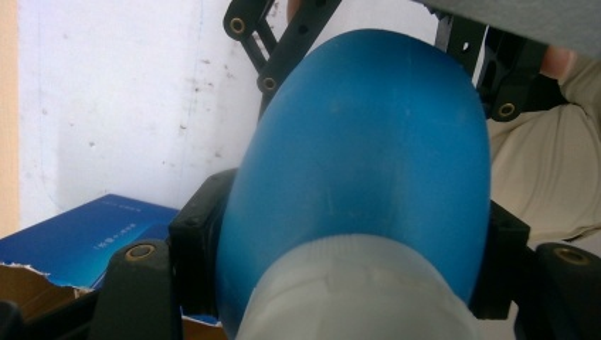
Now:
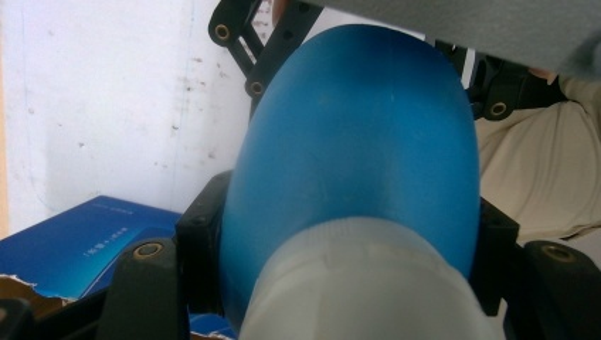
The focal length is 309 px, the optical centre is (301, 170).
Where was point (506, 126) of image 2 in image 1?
[508, 129]
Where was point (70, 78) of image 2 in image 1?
[82, 79]
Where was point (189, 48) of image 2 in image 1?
[197, 51]
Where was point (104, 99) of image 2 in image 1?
[114, 100]
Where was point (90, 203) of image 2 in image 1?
[98, 201]
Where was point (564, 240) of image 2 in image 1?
[568, 241]
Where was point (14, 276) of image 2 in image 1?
[29, 266]
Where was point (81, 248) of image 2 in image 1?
[91, 242]
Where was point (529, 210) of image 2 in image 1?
[532, 212]
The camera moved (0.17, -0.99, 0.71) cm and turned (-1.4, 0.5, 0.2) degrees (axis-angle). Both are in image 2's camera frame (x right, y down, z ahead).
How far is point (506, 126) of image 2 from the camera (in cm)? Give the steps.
In image 1: (508, 129)
Lens distortion: small
Without the rotation = (508, 129) rotated by (1.4, -0.5, -0.2) degrees = (505, 121)
Parallax in y = 121 - 126 = -5 px, too small to triangulate
Estimated depth ≈ 46.8 cm
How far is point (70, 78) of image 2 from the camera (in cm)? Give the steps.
In image 1: (82, 79)
Lens distortion: small
Without the rotation = (82, 79) rotated by (1.4, -0.5, -0.2) degrees = (76, 71)
Parallax in y = 71 - 78 = -7 px, too small to triangulate
Estimated depth ≈ 33.9 cm
